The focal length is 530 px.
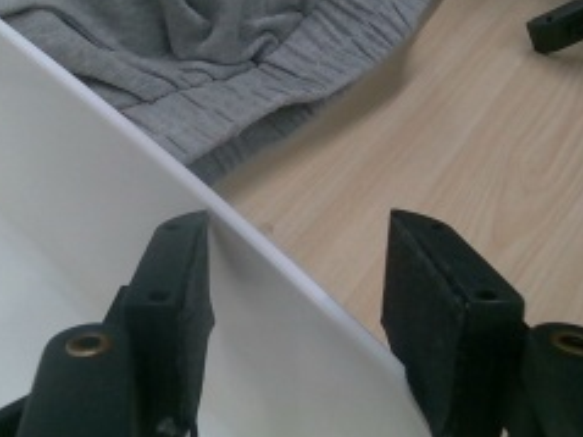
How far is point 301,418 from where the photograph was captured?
120mm

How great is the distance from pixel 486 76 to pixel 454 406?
261 mm

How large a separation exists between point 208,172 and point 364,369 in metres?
0.138

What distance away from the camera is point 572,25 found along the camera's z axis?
0.980 feet

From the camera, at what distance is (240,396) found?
145mm

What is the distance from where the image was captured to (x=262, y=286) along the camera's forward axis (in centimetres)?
10.0

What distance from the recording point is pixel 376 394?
9.1cm

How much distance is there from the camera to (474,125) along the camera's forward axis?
276 mm

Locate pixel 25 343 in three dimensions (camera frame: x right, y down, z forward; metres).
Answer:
(-0.091, 0.042, 0.172)

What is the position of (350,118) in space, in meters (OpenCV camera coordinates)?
(0.028, -0.049, 0.262)

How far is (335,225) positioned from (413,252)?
5.41 inches

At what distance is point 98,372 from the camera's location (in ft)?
0.202

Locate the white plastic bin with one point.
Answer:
[96,159]

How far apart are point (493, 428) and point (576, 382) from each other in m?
0.017

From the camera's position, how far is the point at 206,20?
22.6 cm

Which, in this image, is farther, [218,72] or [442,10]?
[442,10]

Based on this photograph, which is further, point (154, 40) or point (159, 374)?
point (154, 40)

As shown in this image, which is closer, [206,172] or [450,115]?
[206,172]
